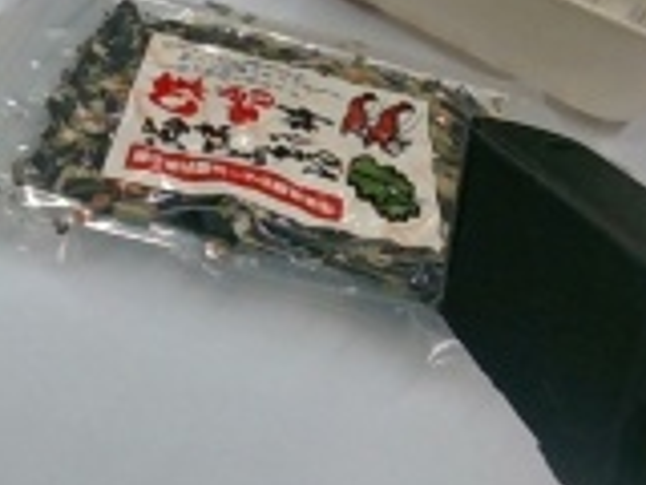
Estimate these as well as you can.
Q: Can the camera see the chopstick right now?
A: no
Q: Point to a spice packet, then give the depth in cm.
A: column 236, row 139, 33 centimetres
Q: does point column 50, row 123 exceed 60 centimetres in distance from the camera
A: no
